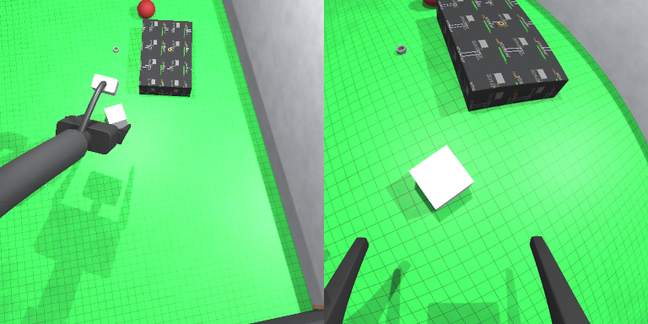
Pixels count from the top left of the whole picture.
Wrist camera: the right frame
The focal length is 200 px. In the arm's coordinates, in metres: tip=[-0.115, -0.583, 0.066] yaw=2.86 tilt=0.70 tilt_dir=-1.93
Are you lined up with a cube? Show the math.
Cube: pixel (441, 177)
Spot straight below the gripper: (447, 229)
Error right in the picture ≈ -0.005 m
Error up in the picture ≈ 0.057 m
Picture right, in the arm's axes = (cos(yaw), sin(yaw)) = (cos(2.86), sin(2.86)) = (-0.961, 0.278)
Picture up, in the arm's axes = (-sin(yaw), cos(yaw)) = (-0.278, -0.961)
Move = error right * picture right + error up * picture up = -0.005 * (-0.961, 0.278) + 0.057 * (-0.278, -0.961) = (-0.011, -0.056) m
Target = tip + move = (-0.115, -0.583) + (-0.011, -0.056) = (-0.126, -0.639) m
Length of the move = sqrt((-0.011)^2 + (-0.056)^2) = 0.057 m
Lined up (within 0.02 m)? 0.057 >= 0.02, so no
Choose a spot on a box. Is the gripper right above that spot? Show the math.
Box: pixel (497, 53)
Spot straight below the gripper: (447, 229)
Error right in the picture ≈ 0.070 m
Error up in the picture ≈ 0.229 m
Picture right, in the arm's axes = (cos(yaw), sin(yaw)) = (cos(2.86), sin(2.86)) = (-0.961, 0.278)
Picture up, in the arm's axes = (-sin(yaw), cos(yaw)) = (-0.278, -0.961)
Move = error right * picture right + error up * picture up = 0.070 * (-0.961, 0.278) + 0.229 * (-0.278, -0.961) = (-0.131, -0.201) m
Target = tip + move = (-0.115, -0.583) + (-0.131, -0.201) = (-0.246, -0.784) m
Length of the move = sqrt((-0.131)^2 + (-0.201)^2) = 0.240 m
Lined up (within 0.02 m)? 0.240 >= 0.02, so no
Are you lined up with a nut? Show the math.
Nut: pixel (402, 51)
Spot straight below the gripper: (447, 229)
Error right in the picture ≈ -0.077 m
Error up in the picture ≈ 0.278 m
Picture right, in the arm's axes = (cos(yaw), sin(yaw)) = (cos(2.86), sin(2.86)) = (-0.961, 0.278)
Picture up, in the arm's axes = (-sin(yaw), cos(yaw)) = (-0.278, -0.961)
Move = error right * picture right + error up * picture up = -0.077 * (-0.961, 0.278) + 0.278 * (-0.278, -0.961) = (-0.003, -0.289) m
Target = tip + move = (-0.115, -0.583) + (-0.003, -0.289) = (-0.118, -0.872) m
Length of the move = sqrt((-0.003)^2 + (-0.289)^2) = 0.289 m
Lined up (within 0.02 m)? 0.289 >= 0.02, so no
